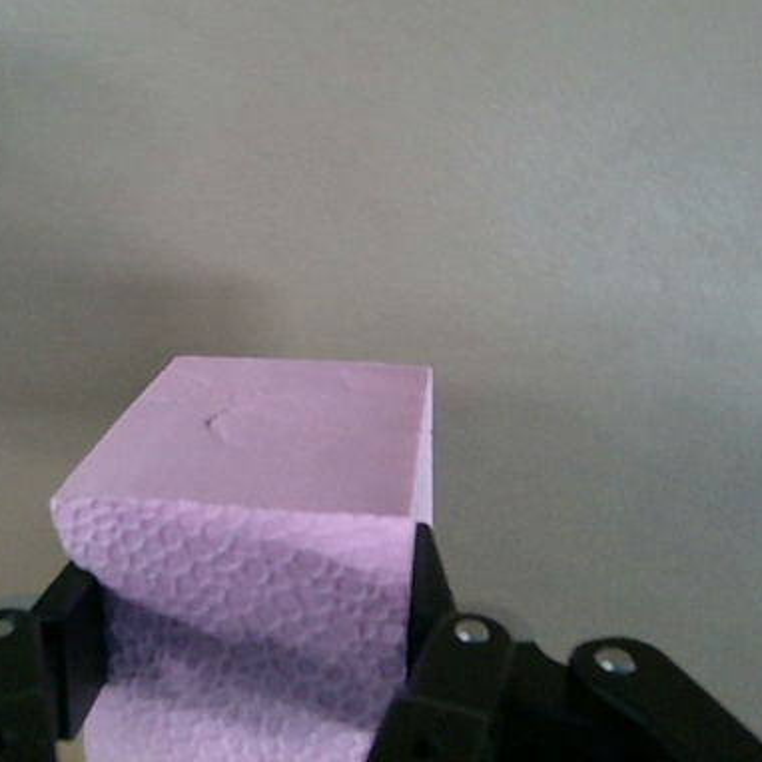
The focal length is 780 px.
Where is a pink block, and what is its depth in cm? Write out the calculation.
Position in the image: (246, 511)
Endpoints: (72, 559), (409, 559)
Size in the image = 409 - 72 = 337 px
Actual size ~ 5.6 cm
Depth = focal length * actual size / size in the image = 780 * 5.6 / 337 = 13.0 cm
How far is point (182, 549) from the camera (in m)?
0.124
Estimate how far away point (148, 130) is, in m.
0.258
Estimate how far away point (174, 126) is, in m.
0.258
